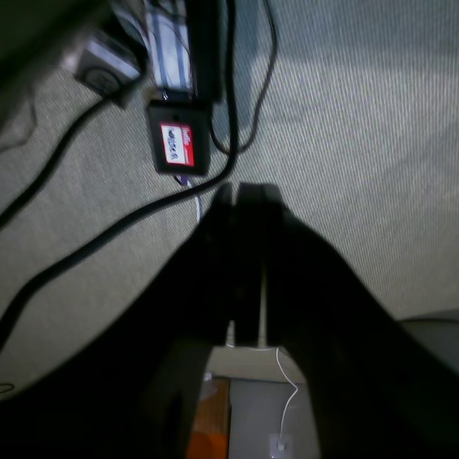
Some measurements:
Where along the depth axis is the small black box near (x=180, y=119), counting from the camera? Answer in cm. The camera is 59.1 centimetres from the small black box near (x=180, y=119).
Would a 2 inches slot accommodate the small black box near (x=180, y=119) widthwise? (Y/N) N
